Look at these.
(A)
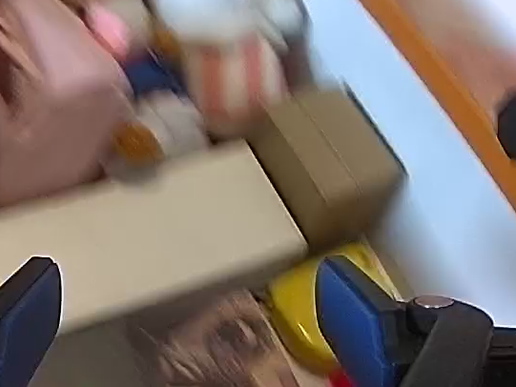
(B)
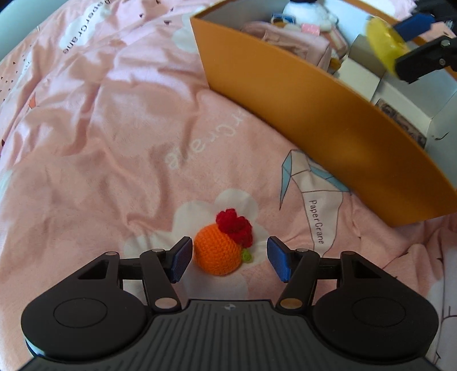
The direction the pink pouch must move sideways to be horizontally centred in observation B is left.
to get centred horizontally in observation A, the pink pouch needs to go right.
